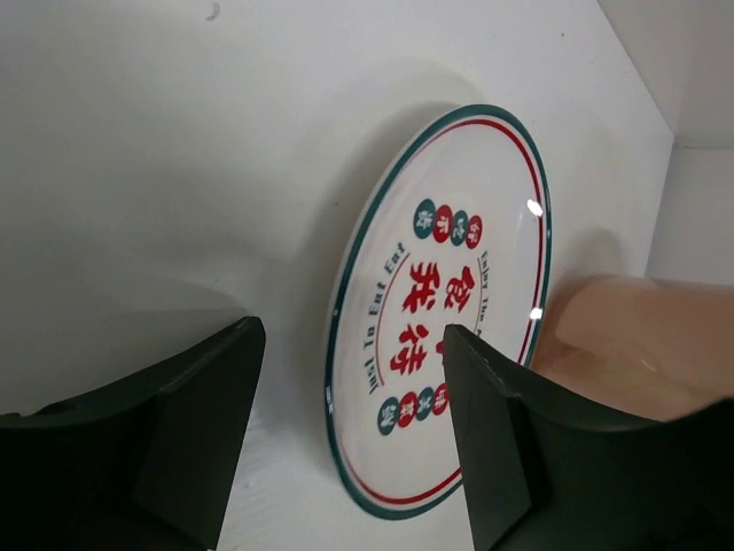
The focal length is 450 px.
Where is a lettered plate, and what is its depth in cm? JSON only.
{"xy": [450, 247], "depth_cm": 22.8}
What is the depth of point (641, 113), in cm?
48.2
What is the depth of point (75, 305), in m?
0.11
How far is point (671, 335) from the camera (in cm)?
30.3
